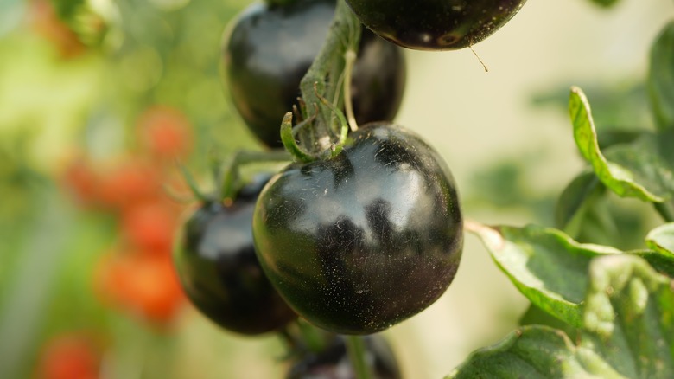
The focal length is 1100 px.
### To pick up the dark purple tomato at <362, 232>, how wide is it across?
5 centimetres

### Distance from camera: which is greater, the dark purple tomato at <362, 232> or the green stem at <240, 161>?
the green stem

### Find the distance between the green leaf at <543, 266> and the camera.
29 centimetres

